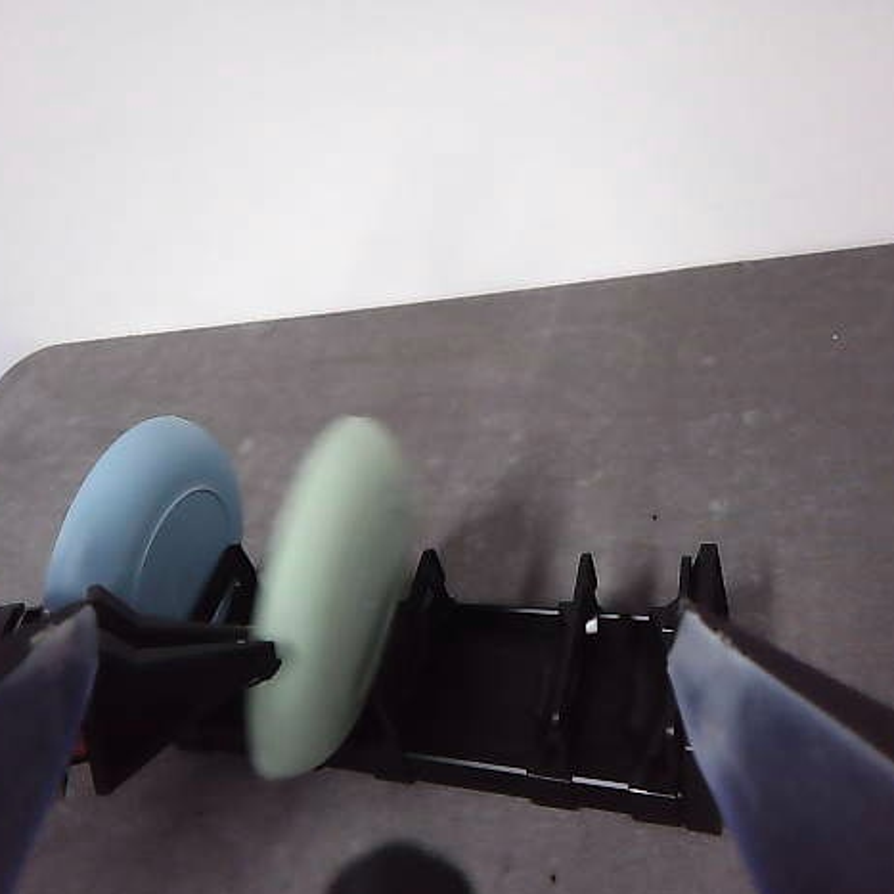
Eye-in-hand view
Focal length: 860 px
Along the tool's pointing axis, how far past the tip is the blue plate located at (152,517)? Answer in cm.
32.5 cm forward.
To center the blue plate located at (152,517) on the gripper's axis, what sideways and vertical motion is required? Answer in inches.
It's 5.2 in left and 5.3 in down in the gripper's frame.
